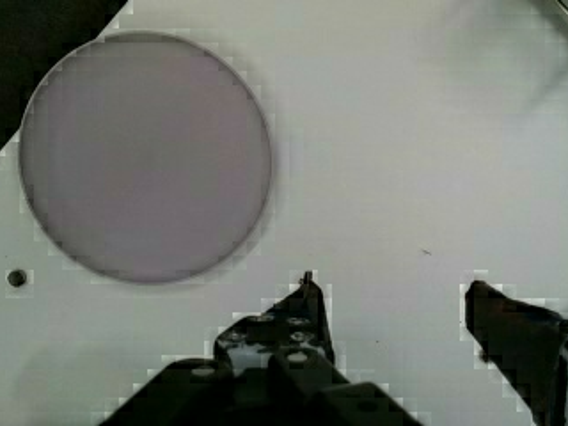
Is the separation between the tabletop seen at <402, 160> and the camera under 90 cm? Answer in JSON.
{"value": true}
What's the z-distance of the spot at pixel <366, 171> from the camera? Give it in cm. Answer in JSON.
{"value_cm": 47.8}
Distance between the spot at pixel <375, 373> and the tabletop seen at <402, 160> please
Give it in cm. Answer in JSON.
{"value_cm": 18.7}
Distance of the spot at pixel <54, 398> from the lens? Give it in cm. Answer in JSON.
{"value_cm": 47.2}
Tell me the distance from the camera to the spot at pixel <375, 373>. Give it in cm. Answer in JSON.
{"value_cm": 47.9}
